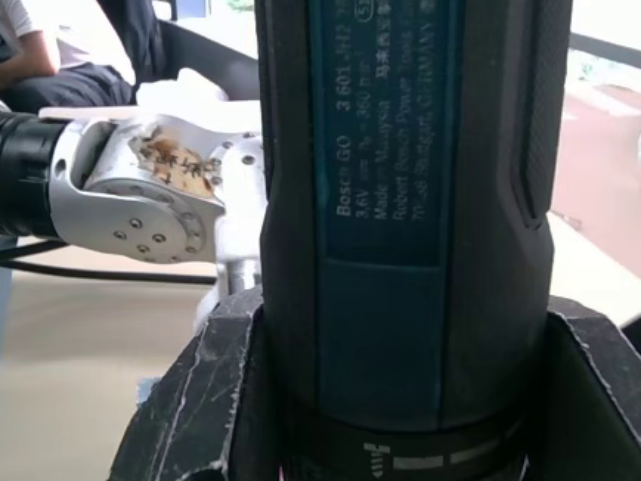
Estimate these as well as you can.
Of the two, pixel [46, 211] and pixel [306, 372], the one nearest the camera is pixel [306, 372].
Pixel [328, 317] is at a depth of 2.7 in.
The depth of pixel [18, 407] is 9.9 in.
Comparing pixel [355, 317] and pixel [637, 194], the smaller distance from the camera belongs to pixel [355, 317].
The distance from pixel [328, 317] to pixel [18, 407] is 9.2 in.
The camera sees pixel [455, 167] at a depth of 2.4 in.
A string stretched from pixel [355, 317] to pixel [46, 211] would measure 8.5 in.
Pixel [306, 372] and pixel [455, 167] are 1.2 in apart.
